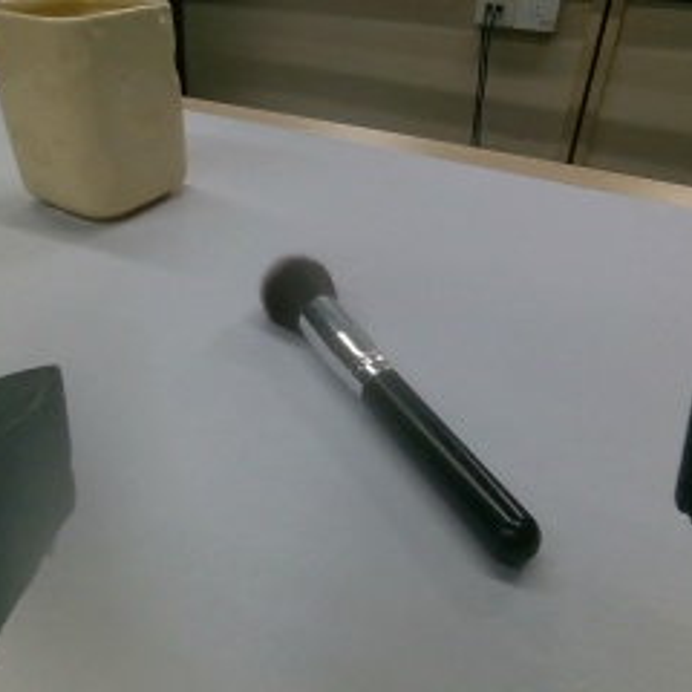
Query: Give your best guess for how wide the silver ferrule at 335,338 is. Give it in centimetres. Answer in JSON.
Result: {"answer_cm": 1.8}
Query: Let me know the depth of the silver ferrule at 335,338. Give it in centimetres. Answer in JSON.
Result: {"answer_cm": 24.5}
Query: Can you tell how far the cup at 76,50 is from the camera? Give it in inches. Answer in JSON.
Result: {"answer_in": 12.0}
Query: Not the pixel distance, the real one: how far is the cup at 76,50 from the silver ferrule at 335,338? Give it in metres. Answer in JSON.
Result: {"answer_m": 0.198}
